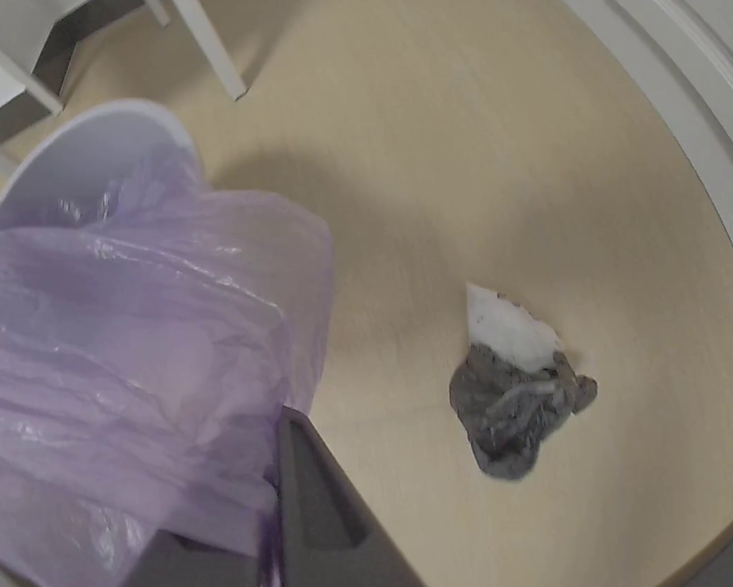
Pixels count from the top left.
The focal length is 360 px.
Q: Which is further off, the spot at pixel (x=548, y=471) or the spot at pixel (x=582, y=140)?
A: the spot at pixel (x=582, y=140)
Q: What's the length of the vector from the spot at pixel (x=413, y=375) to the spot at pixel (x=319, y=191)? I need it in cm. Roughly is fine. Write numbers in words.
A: twenty-four centimetres
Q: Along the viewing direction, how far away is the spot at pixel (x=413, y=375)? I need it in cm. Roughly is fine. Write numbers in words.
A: thirty-eight centimetres
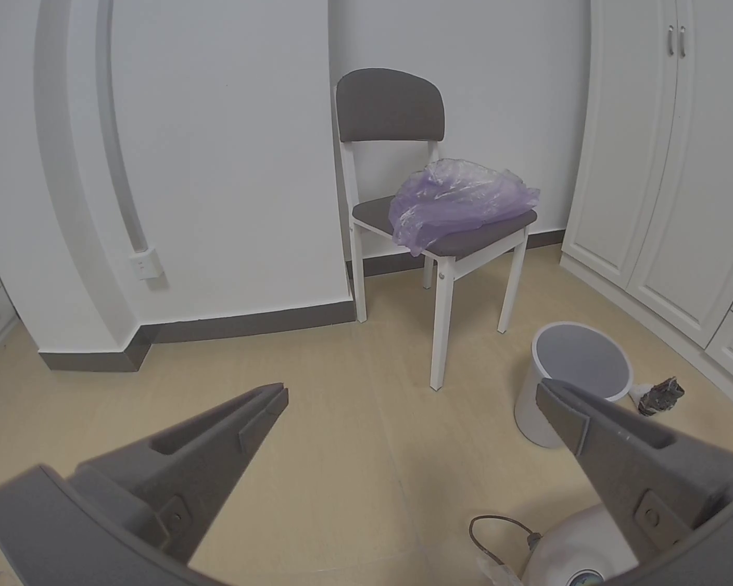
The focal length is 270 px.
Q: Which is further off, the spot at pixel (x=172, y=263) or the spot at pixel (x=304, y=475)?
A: the spot at pixel (x=172, y=263)
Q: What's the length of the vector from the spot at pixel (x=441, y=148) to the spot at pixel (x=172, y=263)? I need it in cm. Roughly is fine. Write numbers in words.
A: one hundred six centimetres
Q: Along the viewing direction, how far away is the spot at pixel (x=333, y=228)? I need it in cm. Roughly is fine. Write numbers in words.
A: seventy-nine centimetres
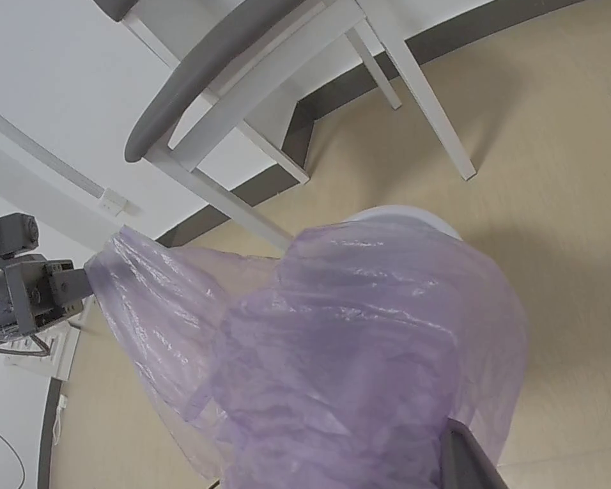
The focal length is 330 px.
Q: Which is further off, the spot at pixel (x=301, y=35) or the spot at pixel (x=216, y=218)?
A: the spot at pixel (x=216, y=218)
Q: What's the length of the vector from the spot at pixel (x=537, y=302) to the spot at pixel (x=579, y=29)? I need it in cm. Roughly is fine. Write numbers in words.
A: seventy-one centimetres
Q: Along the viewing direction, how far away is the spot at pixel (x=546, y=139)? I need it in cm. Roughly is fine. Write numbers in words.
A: forty-seven centimetres
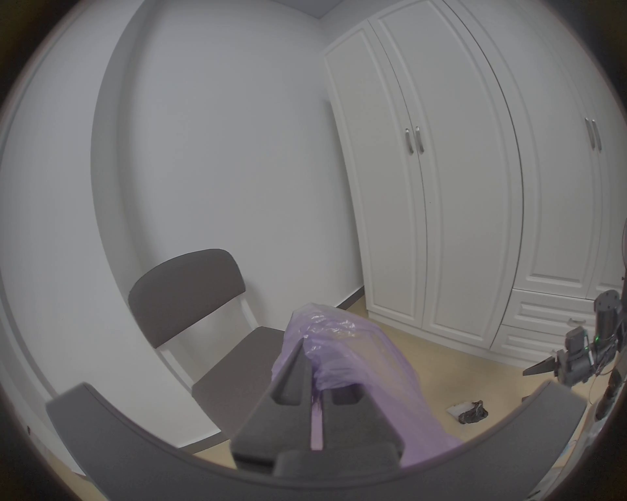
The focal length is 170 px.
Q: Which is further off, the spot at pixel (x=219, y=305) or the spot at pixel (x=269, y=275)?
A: the spot at pixel (x=269, y=275)
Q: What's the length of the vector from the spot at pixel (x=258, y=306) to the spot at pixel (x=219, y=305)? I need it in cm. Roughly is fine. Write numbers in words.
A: thirty-five centimetres
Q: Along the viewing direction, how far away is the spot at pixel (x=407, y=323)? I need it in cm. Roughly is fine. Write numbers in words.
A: eighty-nine centimetres
